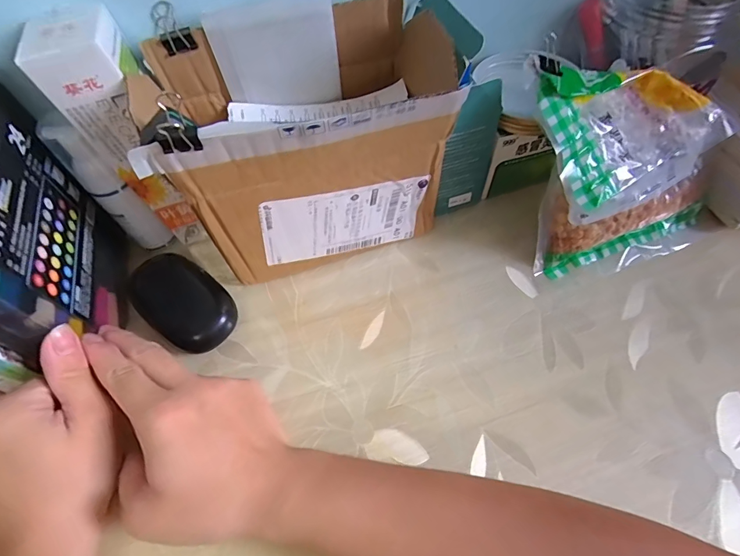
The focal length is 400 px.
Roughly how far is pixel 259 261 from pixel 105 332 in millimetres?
114

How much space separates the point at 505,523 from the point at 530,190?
0.288 m

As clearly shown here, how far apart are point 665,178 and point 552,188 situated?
9.7 centimetres

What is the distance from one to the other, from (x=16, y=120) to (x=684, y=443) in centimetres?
48.4

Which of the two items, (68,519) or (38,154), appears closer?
(68,519)

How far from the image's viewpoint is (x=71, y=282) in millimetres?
268

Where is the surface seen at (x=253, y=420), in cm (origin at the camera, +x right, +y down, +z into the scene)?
(-7.1, 8.7, 24.8)

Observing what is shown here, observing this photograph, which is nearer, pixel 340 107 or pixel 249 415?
pixel 249 415

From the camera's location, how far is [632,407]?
0.910ft

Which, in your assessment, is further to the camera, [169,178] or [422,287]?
[422,287]

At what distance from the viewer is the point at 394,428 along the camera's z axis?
281mm

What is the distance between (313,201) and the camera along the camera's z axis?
10.93 inches

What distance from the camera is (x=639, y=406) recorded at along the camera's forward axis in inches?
10.93

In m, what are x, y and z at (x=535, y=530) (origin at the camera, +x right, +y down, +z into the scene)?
(0.081, 0.124, 0.195)

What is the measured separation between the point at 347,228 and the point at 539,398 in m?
0.191

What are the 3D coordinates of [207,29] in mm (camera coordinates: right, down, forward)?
(-103, -158, 252)

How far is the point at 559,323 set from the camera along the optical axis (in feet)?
1.024

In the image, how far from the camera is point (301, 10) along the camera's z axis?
258 mm

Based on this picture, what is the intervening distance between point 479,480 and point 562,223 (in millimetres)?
201

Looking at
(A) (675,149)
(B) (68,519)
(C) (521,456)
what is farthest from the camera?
(A) (675,149)

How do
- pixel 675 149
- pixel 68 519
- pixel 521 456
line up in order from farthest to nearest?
1. pixel 675 149
2. pixel 521 456
3. pixel 68 519

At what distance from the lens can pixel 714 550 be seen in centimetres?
19.4

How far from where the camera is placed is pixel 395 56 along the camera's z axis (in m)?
0.308
